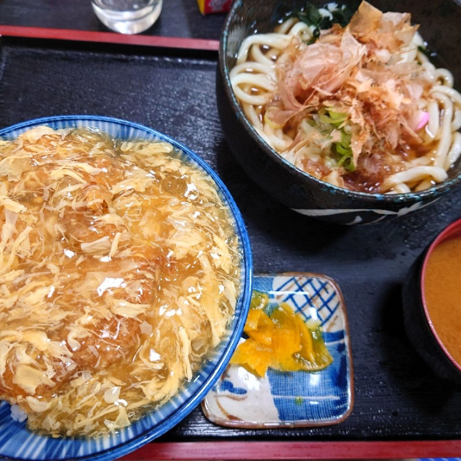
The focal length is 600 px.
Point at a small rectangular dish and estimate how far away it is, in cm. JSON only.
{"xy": [291, 386], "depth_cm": 37.3}
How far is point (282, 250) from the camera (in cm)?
41.4
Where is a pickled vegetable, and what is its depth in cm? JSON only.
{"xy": [279, 341], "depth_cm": 38.1}
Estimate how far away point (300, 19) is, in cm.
45.2
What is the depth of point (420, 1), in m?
0.428
